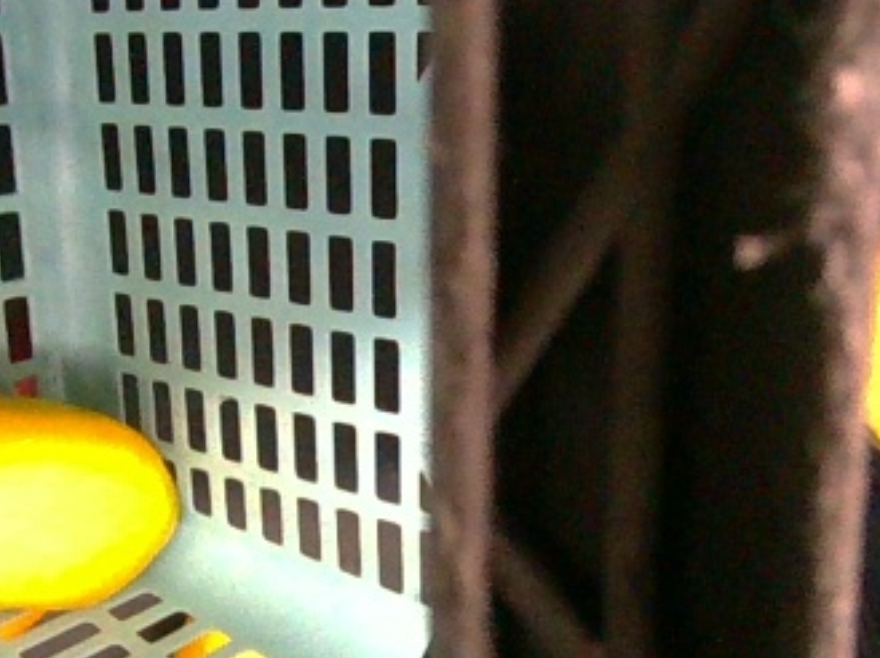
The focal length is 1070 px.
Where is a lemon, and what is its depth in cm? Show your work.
Location: (17, 504)
Opposite edges: (25, 399), (25, 605)
Size in pixels = 605 − 399 = 206 px
Actual size ≈ 5.9 cm
Depth = focal length × actual size / size in pixels = 1070 × 5.9 / 206 = 30.6 cm
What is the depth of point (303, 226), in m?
0.284
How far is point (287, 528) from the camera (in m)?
0.316
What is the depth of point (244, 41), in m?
0.280
